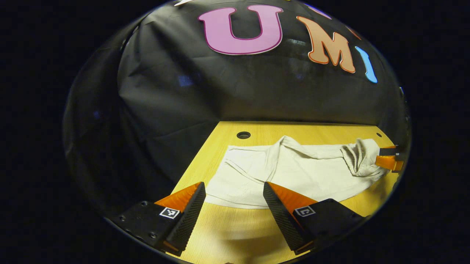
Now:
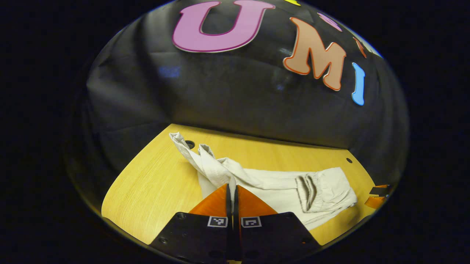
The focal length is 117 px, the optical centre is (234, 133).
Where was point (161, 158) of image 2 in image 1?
[226, 149]
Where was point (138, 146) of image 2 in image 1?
[190, 146]
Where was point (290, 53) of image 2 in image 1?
[310, 48]
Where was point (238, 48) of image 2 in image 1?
[273, 48]
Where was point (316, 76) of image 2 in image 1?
[335, 63]
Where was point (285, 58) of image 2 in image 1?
[308, 53]
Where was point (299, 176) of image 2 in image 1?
[342, 147]
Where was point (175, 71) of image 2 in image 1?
[222, 73]
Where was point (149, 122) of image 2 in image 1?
[200, 122]
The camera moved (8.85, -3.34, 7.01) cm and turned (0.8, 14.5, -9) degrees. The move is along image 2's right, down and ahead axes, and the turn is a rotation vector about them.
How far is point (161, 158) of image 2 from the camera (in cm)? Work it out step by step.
Same point in image 1: (226, 149)
Lens distortion: too large to triangulate
Depth by eye ≈ 29.5 cm
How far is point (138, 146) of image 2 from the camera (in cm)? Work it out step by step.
Same point in image 1: (190, 146)
Lens distortion: too large to triangulate
Depth by eye ≈ 41.1 cm
